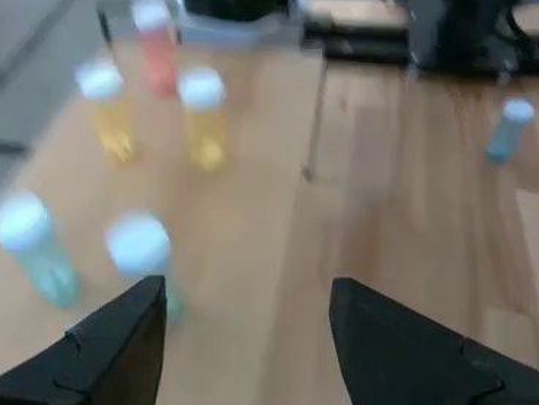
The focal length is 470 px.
[request] Does the yellow bottle at pixel [200, 80] surpass 0.04 meters in width? Return a boolean.
[reply] false
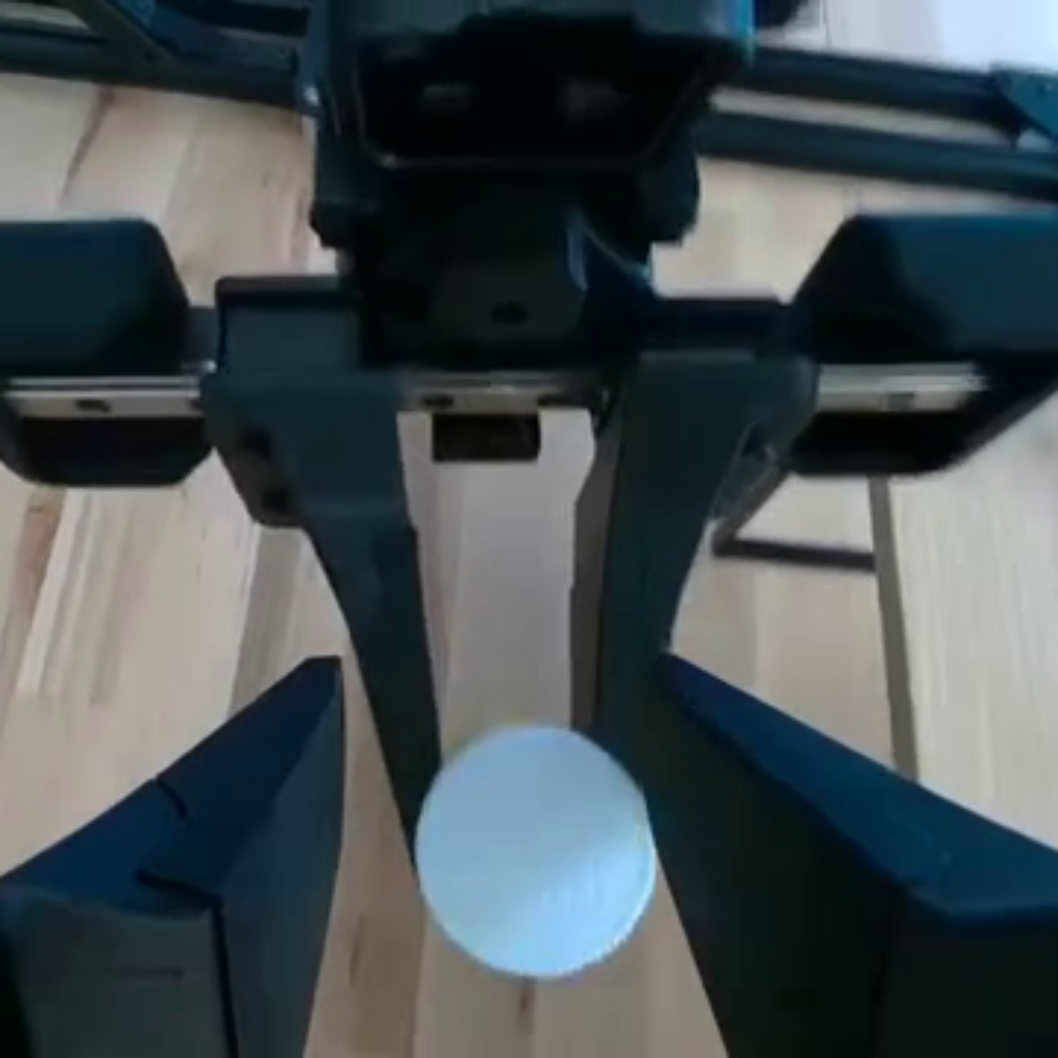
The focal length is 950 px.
[request] Does the white cap at pixel [536, 850] surpass 0.056 meters in width? Return a boolean.
[reply] false
